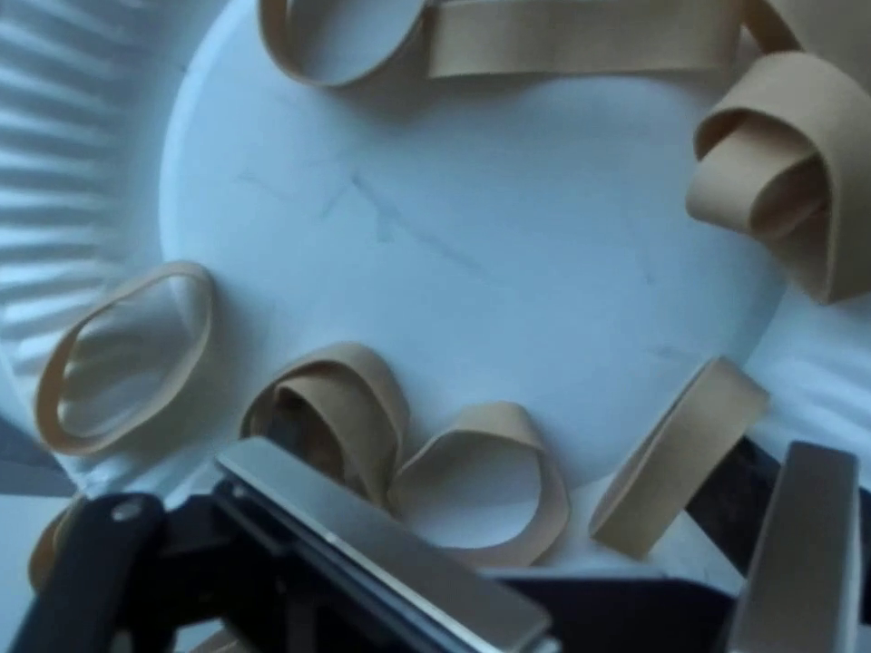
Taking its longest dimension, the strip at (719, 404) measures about 1.9 inches.
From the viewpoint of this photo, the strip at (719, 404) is 5.7 inches away.
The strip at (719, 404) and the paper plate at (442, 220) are 2.9 inches apart.
